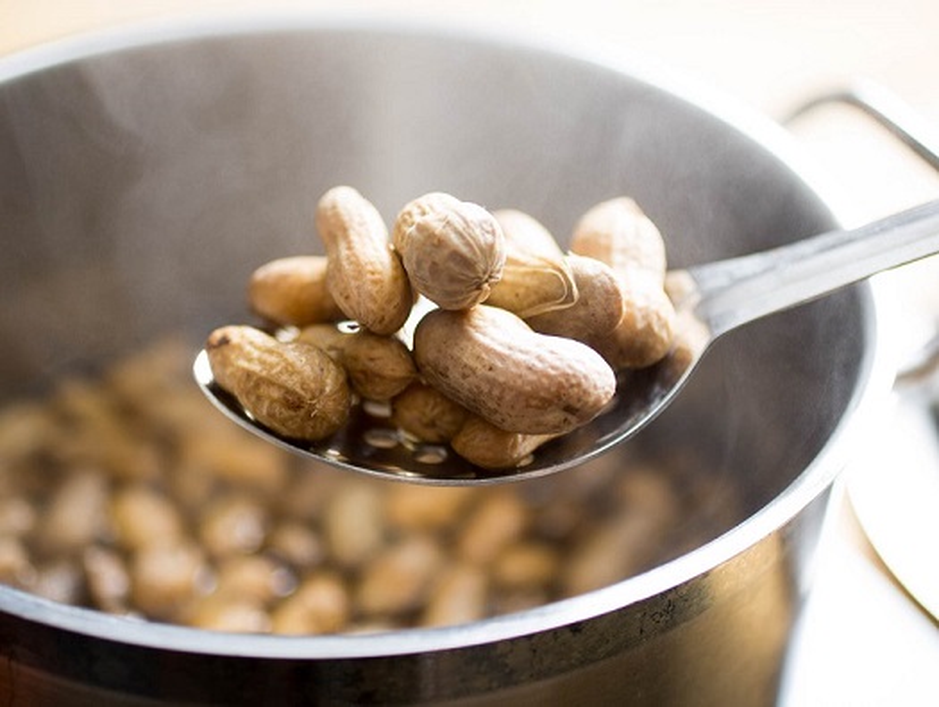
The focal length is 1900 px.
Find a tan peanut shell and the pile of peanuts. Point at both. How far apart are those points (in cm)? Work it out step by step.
Tan peanut shell: at (512, 371), depth ≈ 35.5 cm
Pile of peanuts: at (474, 326), depth ≈ 36.3 cm
Difference across the image ≈ 1.1 cm
Depth difference = 36.3 - 35.5 = 0.8 cm
Straight-line distance = √(difference across the image² + depth difference²) = √(1.1² + 0.8²) = 1.4 cm
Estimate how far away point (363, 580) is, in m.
0.451
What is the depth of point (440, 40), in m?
0.452
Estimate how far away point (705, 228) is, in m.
0.437
